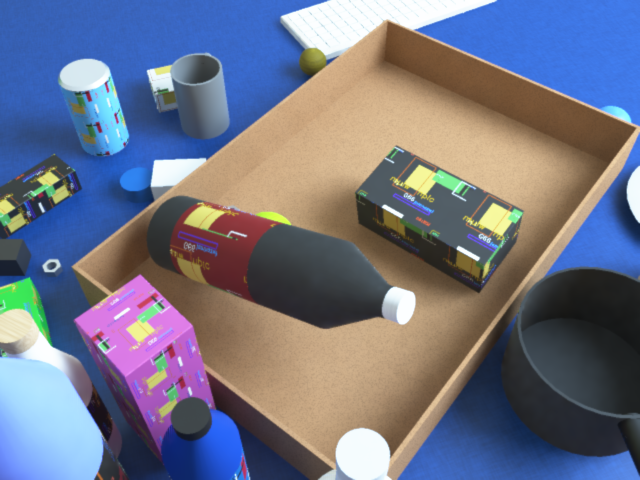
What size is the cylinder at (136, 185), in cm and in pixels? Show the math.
Physical size ~ 4.7 cm
Edge pixels: (135, 168), (137, 202)
Apparent size = sqrt((137 - 135)**2 + (202 - 168)**2) = 34 px
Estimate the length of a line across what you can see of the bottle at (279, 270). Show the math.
Physical size ~ 8.5 cm
Edge pixels: (269, 308), (292, 225)
Apparent size = sqrt((292 - 269)**2 + (308 - 225)**2) = 86 px
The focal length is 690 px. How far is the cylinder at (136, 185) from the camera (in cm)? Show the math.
Distance = focal length * physical size / apparent size = 690 * 4.7 / 34 = 95.4 cm
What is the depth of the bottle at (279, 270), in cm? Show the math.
Distance = focal length * physical size / apparent size = 690 * 8.5 / 86 = 68.2 cm
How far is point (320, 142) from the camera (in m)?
0.981
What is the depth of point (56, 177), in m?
0.893
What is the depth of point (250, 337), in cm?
77.9
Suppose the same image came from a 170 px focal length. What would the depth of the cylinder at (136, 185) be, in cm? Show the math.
Distance = focal length * physical size / apparent size = 170 * 4.7 / 34 = 23.5 cm
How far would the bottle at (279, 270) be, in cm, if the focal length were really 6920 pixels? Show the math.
Distance = focal length * physical size / apparent size = 6920 * 8.5 / 86 = 684.0 cm
